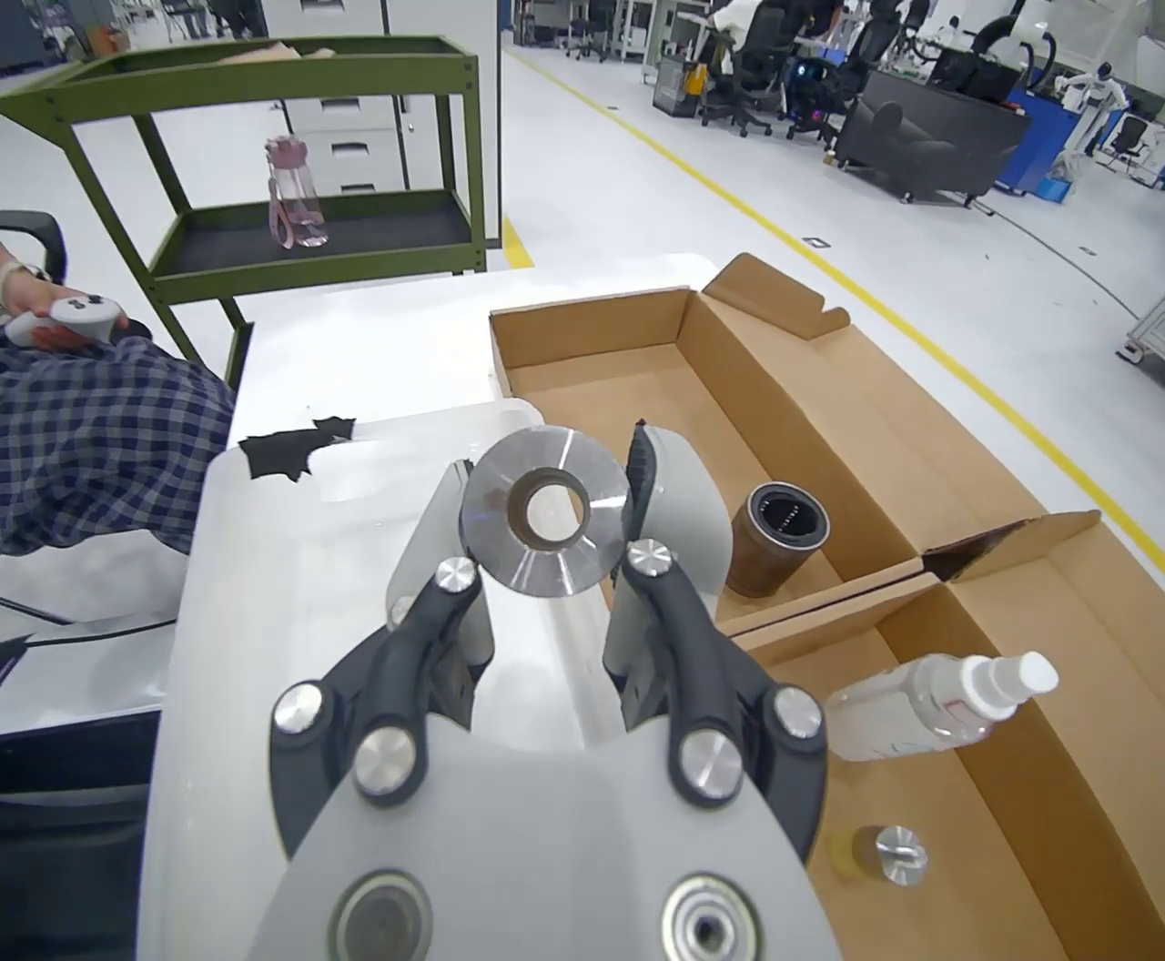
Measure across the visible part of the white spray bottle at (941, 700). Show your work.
Real span ≈ 4.2 cm
Edge pixels: (935, 653), (949, 750)
Apparent span = √((949 - 935)² + (750 - 653)²) = 98 px
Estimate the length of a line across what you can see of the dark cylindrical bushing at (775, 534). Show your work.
Real span ≈ 8.5 cm
Edge pixels: (736, 592), (805, 491)
Apparent span = √((805 - 736)² + (592 - 491)²) = 122 px
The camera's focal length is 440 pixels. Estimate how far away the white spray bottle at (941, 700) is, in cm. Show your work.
Depth = focal length · real span / apparent span = 440 · 4.2 / 98 = 18.9 cm
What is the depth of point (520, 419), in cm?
29.2
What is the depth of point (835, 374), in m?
0.483
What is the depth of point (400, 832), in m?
0.051
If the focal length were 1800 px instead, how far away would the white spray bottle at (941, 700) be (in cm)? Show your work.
Depth = focal length · real span / apparent span = 1800 · 4.2 / 98 = 77.1 cm
